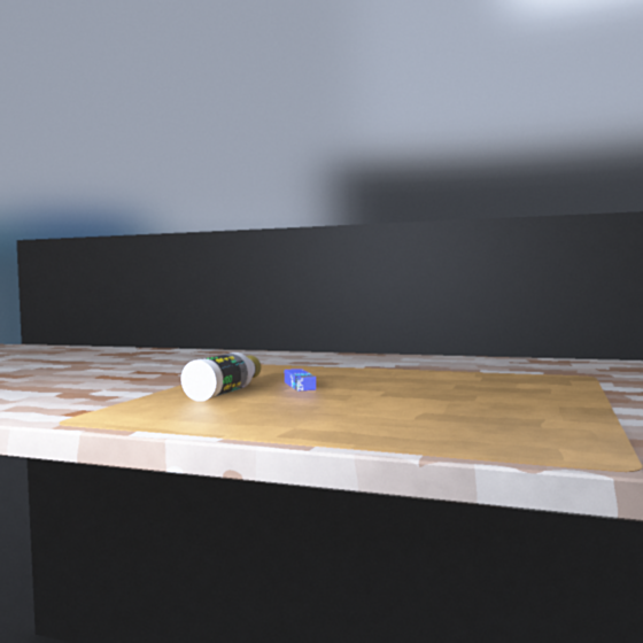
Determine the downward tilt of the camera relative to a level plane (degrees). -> ~4°.
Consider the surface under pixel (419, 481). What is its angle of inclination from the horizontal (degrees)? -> ~90°.
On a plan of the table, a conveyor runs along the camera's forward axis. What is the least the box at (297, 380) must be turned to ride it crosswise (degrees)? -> ~74°.
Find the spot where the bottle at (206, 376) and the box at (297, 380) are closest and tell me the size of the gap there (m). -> ~0.03 m.
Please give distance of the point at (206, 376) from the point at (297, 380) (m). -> ~0.12 m.
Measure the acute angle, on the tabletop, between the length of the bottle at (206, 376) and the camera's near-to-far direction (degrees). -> ~23°.
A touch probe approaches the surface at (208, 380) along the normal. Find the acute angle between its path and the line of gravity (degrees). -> ~90°.
